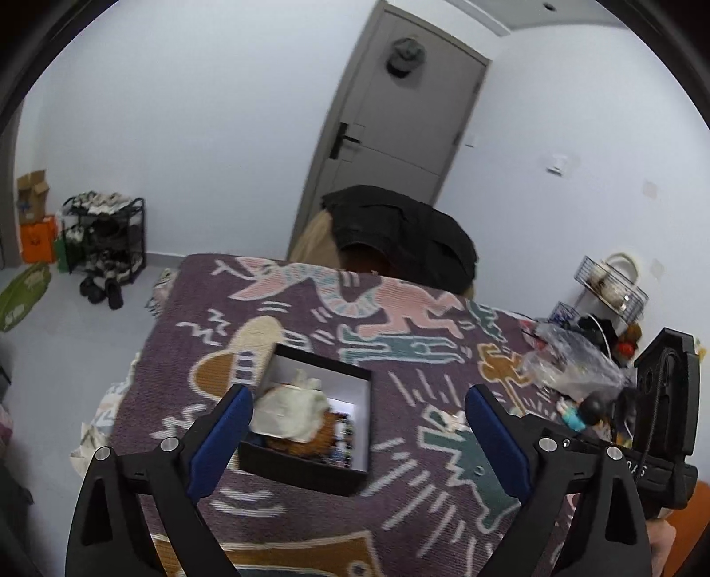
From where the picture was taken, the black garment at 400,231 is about 696 millimetres away.
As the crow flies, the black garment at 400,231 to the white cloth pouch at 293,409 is 592 millimetres.
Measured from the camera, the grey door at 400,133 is 1409 millimetres away.
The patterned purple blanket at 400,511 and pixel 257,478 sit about 132 millimetres from each other.
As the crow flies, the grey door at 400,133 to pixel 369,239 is 1207 millimetres.
